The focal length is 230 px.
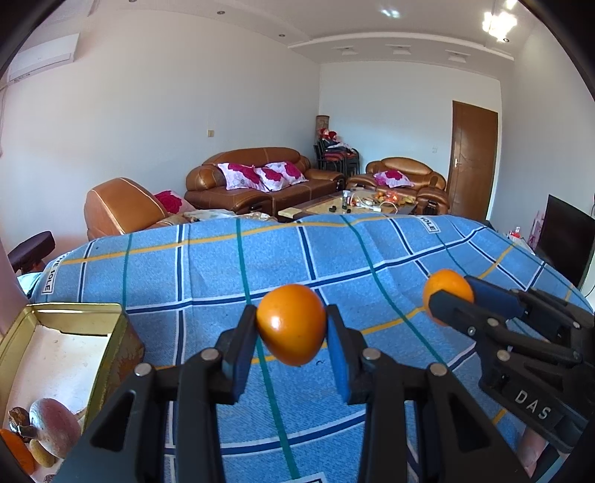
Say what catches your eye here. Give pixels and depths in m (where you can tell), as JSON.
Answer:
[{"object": "brown door", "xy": [474, 164], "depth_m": 2.740}, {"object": "orange", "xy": [291, 324], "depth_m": 0.099}, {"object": "mottled pinkish fruit", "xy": [54, 424]}, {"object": "open gold-coloured tin box", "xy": [112, 346], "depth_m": 0.125}, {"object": "desk stand brown leather sofas", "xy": [257, 182], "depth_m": 2.310}, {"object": "blue checked cloth", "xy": [208, 268], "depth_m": 0.254}]

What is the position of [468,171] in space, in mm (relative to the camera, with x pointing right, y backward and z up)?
(3089, -2873, 1438)

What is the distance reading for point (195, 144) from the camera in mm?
2289

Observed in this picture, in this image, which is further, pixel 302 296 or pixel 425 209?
pixel 425 209

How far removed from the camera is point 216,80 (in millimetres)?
2120

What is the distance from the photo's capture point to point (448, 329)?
0.20 meters

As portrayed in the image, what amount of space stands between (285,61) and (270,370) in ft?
13.92

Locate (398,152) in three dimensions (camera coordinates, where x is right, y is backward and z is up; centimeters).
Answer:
(190.4, -341.1, 179.4)

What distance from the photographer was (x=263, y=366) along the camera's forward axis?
0.18m

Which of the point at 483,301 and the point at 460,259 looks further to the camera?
the point at 460,259

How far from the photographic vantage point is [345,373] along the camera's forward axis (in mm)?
73

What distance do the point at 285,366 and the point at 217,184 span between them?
7.732ft

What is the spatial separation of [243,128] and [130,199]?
7.599ft

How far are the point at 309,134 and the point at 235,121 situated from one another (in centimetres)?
179.5

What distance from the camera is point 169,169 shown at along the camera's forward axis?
84.15 inches

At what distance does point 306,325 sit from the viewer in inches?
3.96

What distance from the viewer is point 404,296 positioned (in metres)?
0.25

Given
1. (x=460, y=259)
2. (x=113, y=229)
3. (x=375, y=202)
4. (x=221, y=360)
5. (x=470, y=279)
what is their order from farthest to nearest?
(x=375, y=202), (x=113, y=229), (x=460, y=259), (x=470, y=279), (x=221, y=360)
